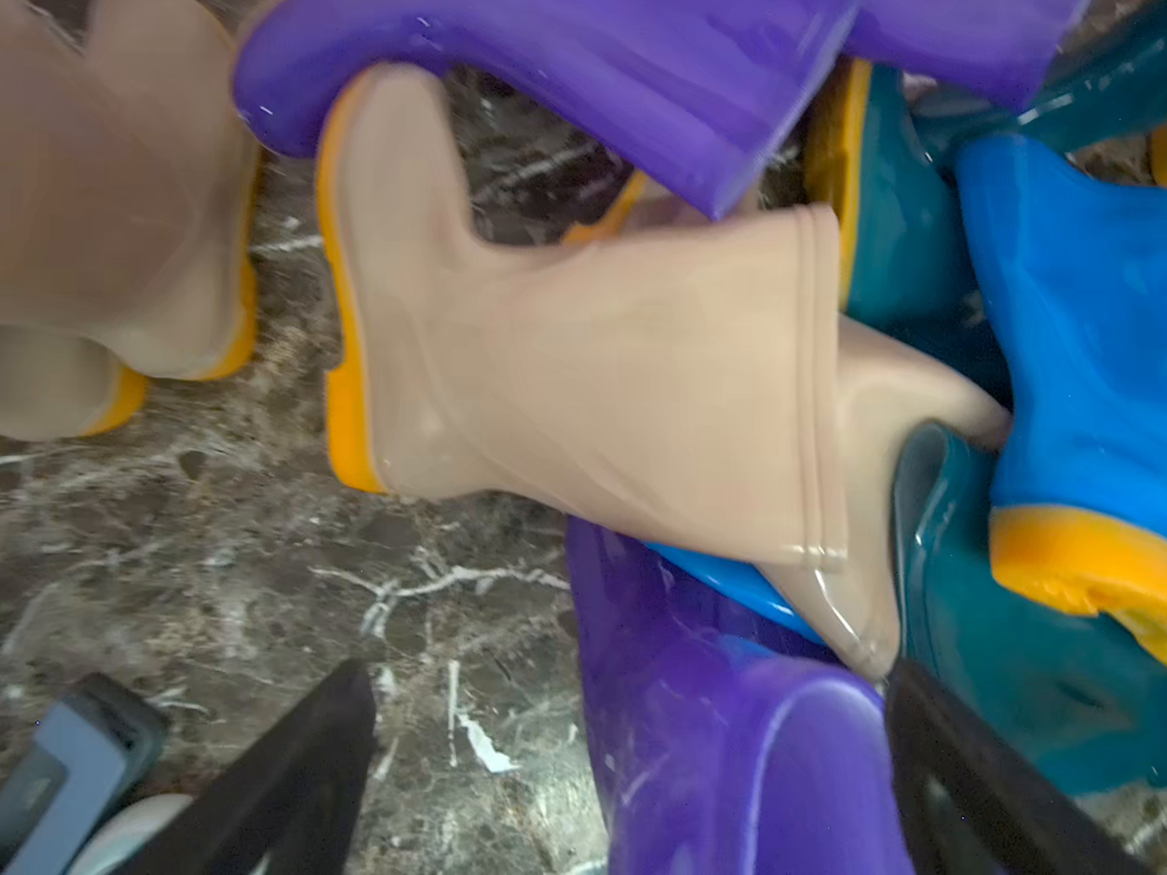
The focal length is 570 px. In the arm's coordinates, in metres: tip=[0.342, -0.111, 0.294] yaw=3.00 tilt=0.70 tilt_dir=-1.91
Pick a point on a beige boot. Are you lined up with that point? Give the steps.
Beige boot: at (578, 370)
Where the gripper would land if lowered straight down: (554, 546)
Error right in the image: about 0.005 m
Error up in the image: about 0.088 m
Image right, in the arm's axes = (cos(yaw), sin(yaw)) = (cos(3.00), sin(3.00)) = (-0.990, 0.141)
Image up, in the arm's axes = (-sin(yaw), cos(yaw)) = (-0.141, -0.990)
Move = error right * image right + error up * image up = 0.005 * (-0.990, 0.141) + 0.088 * (-0.141, -0.990) = (-0.017, -0.086) m
New position = tip + move = (0.342, -0.111) + (-0.017, -0.086) = (0.325, -0.197) m
Distance to move = sqrt((-0.017)^2 + (-0.086)^2) = 0.088 m
Lined up (within 0.02 m)? 0.088 >= 0.02, so no
